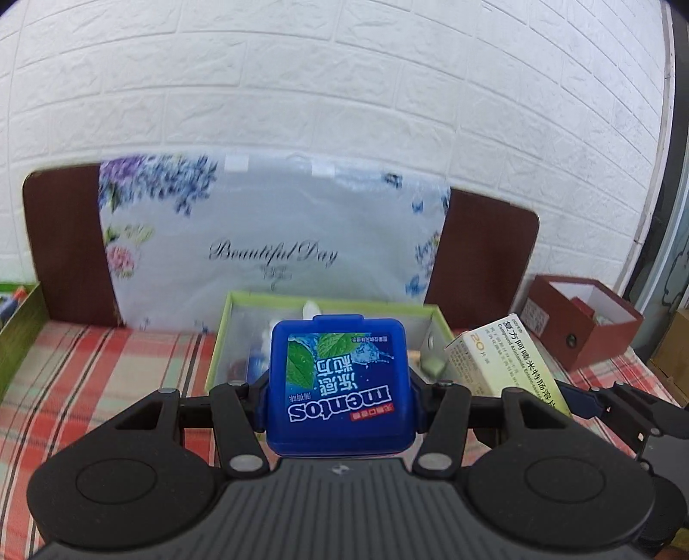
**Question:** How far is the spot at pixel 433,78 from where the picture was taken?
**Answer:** 13.7 inches.

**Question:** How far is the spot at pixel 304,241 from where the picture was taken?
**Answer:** 16.2 inches.

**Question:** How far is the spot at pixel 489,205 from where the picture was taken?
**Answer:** 17.5 inches.

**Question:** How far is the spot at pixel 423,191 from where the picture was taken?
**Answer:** 16.2 inches.

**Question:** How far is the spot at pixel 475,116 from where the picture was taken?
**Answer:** 15.2 inches.

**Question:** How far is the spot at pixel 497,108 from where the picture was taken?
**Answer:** 15.1 inches.

